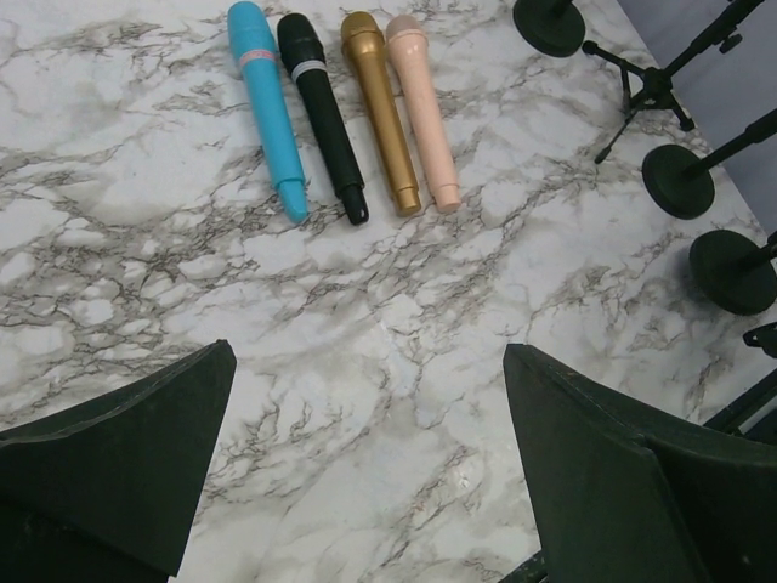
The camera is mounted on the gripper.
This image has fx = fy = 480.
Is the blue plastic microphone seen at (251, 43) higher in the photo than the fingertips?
yes
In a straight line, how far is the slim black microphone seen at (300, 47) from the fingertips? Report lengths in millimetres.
441 mm
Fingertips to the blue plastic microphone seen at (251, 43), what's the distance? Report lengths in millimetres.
439 mm
